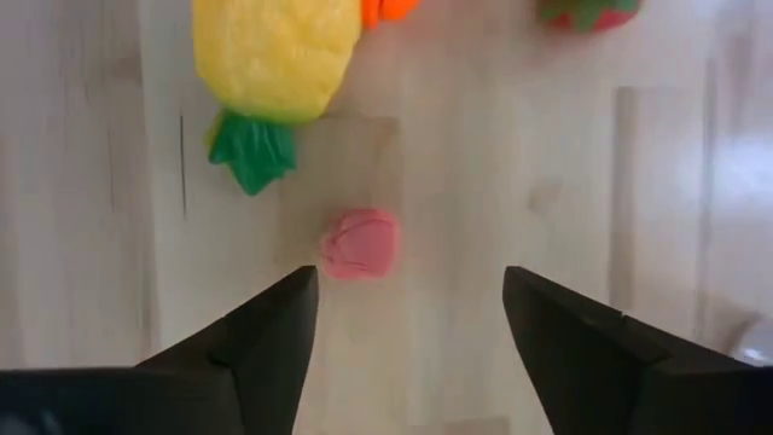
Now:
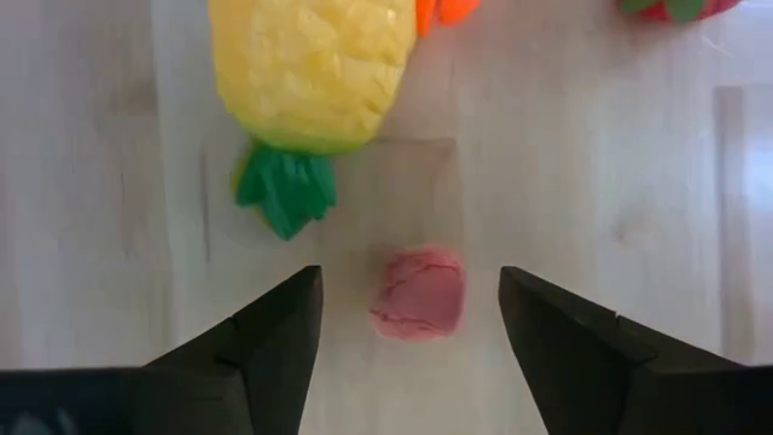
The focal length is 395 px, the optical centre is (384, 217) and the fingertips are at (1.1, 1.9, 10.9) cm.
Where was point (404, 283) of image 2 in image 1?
[347, 232]
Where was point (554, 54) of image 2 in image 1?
[484, 53]
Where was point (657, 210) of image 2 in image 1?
[564, 186]
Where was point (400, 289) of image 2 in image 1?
[344, 237]
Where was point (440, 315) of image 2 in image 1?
[376, 260]
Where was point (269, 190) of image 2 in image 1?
[239, 152]
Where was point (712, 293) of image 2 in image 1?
[604, 252]
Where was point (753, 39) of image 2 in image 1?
[648, 49]
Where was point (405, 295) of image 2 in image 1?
[348, 242]
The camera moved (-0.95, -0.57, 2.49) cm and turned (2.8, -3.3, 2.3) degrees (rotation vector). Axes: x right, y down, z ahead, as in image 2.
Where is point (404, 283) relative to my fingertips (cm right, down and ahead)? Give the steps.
In image 1: (347, 232)
Lens distortion: small
Corrected for the turn = (347, 232) rotated by (-2.8, 3.3, -2.3) degrees = (371, 252)
Parallax in x = 371 - 404 = -33 px
Pixels from centre = 371 - 384 = -13 px
Depth = (focal length * move right - pixels from centre * move ahead) / parallax = (395 * (-0.95) - (-13) * 2.49) / (-33) = (-375.25 - (-32.37)) / (-33) = -342.88 / (-33) = 10.4 cm
Right of the camera = (x - centre x) * depth / focal length = (404 - 384) * 10.4 / 395 = 0.5 cm
Down from the camera = (y - centre y) * depth / focal length = (283 - 217) * 10.4 / 395 = 1.7 cm
Offset = (right, down, depth) - fingertips = (0.5, 1.7, 10.4) - (1.1, 1.9, 10.9) = (-0.6, -0.2, -0.5) cm
Between the fingers? yes
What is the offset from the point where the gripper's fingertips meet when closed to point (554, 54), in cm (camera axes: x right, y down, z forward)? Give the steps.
In image 1: (484, 53)
Lens distortion: small
Corrected for the turn = (484, 53) rotated by (-2.8, 3.3, -2.3) degrees = (500, 69)
Parallax in x = 500 - 554 = -54 px
Pixels from centre = 500 - 384 = 116 px
Depth = (focal length * move right - pixels from centre * move ahead) / parallax = (395 * (-0.95) - 116 * 2.49) / (-54) = (-375.25 - 288.84) / (-54) = -664.09 / (-54) = 12.3 cm
Right of the camera = (x - centre x) * depth / focal length = (554 - 384) * 12.3 / 395 = 5.3 cm
Down from the camera = (y - centre y) * depth / focal length = (54 - 217) * 12.3 / 395 = -5.1 cm
Offset = (right, down, depth) - fingertips = (5.3, -5.1, 12.3) - (1.1, 1.9, 10.9) = (4.2, -7.0, 1.4) cm
Between the fingers? no
